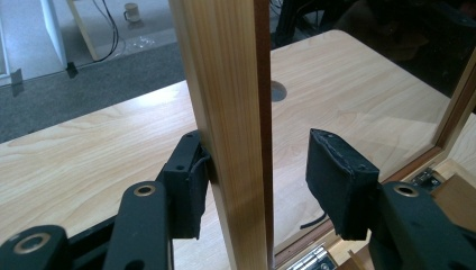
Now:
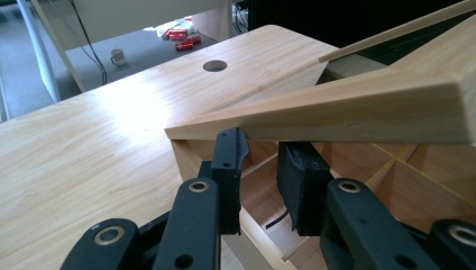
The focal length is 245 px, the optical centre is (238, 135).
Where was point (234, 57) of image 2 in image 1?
[294, 80]
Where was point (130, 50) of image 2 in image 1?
[146, 5]
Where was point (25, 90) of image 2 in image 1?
[26, 37]
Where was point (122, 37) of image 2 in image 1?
out of view
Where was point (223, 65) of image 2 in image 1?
[282, 92]
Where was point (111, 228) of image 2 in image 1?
on the gripper
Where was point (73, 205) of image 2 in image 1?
out of view
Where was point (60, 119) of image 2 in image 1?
[66, 156]
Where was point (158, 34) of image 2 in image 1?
out of view
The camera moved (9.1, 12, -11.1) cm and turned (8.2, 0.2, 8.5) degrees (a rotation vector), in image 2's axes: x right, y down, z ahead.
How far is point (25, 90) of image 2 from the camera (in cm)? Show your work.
In image 1: (26, 37)
Lens distortion: small
Without the rotation = (26, 37) rotated by (-8.2, -0.2, -8.5) degrees = (23, 106)
Parallax in y = 106 - 90 = 16 px
Pixels from centre = 106 - 135 = -29 px
Depth = (focal length × move down - pixels from centre × move ahead) / parallax = (245 × 12 - (-29) × (-11.1)) / 16 = (2940 - 321.9) / 16 = 2618.1 / 16 = 163.6 cm
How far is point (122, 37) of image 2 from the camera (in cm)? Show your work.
In image 1: out of view, so can't triangulate
Depth by eye ≈ 228.3 cm
